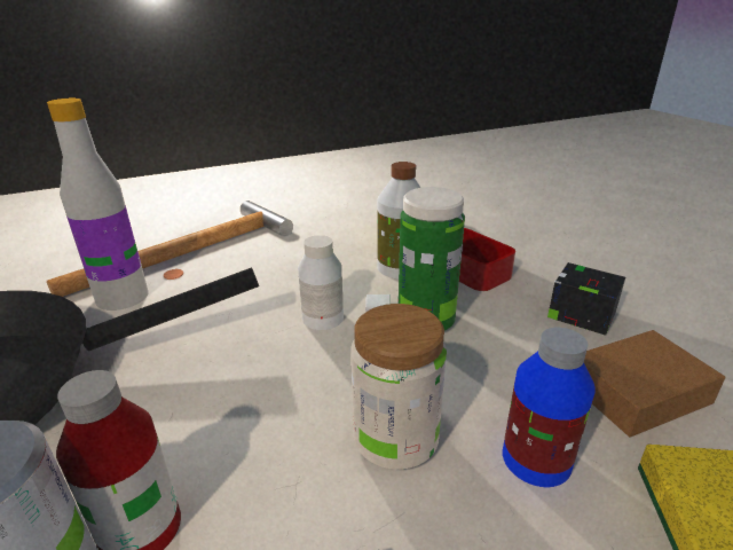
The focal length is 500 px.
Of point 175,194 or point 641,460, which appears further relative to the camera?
point 175,194

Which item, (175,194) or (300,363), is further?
(175,194)

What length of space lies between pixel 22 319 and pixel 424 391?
0.455 m

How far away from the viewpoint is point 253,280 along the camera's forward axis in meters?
0.511

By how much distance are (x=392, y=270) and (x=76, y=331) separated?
0.359 meters

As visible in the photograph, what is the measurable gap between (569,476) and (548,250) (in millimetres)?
395

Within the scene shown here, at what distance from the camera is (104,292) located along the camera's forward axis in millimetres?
575

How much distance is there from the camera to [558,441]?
35.0cm

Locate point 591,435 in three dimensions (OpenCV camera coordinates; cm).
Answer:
(18.8, 13.4, 41.6)

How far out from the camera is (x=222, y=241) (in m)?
0.747

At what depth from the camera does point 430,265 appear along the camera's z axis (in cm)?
49.2

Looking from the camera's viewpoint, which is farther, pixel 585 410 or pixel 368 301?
pixel 368 301

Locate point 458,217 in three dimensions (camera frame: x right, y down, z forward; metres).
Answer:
(0.089, -0.056, 0.485)

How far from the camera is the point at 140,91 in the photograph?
943 millimetres

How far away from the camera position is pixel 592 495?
367 millimetres

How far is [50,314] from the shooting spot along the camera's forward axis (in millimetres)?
531

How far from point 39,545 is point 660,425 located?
45.1cm
